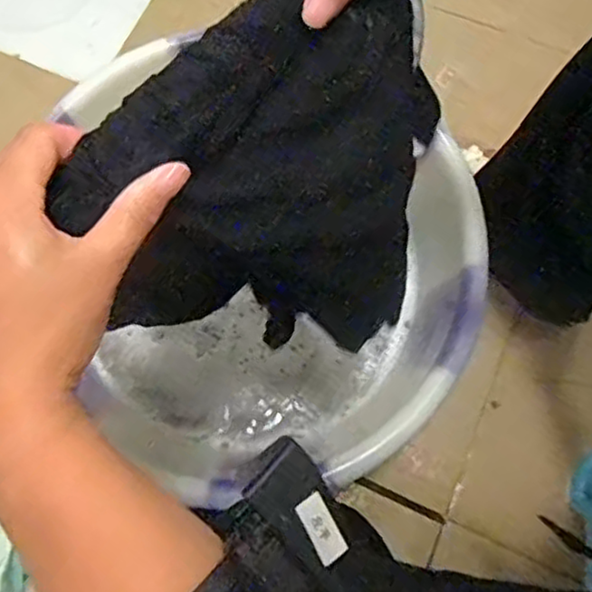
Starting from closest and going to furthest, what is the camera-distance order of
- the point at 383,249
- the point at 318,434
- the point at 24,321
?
the point at 24,321 < the point at 383,249 < the point at 318,434

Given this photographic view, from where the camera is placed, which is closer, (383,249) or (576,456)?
(383,249)

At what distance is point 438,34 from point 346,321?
0.58m

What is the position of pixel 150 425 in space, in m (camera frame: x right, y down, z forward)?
(-0.150, 0.131, 0.726)

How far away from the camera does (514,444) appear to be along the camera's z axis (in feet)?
2.52

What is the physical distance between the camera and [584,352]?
760 millimetres

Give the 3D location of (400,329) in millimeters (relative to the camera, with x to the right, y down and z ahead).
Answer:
(110, 33, 746)

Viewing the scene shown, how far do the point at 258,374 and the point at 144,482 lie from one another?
472 mm

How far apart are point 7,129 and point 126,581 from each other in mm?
809

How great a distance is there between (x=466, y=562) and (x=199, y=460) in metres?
0.28

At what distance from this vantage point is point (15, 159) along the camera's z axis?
0.25m

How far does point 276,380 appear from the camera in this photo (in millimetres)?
736

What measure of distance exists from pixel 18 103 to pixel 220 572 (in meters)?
0.81

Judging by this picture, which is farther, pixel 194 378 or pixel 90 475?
pixel 194 378

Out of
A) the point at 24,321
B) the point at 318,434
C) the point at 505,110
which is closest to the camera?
the point at 24,321

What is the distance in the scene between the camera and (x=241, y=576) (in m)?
0.26

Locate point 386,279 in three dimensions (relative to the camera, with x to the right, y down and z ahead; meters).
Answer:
(0.055, -0.011, 0.427)

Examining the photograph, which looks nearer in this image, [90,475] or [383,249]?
[90,475]

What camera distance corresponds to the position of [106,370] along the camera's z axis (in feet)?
2.41

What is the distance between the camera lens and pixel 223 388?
2.420 ft

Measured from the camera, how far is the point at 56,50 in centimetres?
88.5

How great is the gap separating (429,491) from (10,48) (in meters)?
0.76

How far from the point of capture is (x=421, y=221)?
0.80 metres
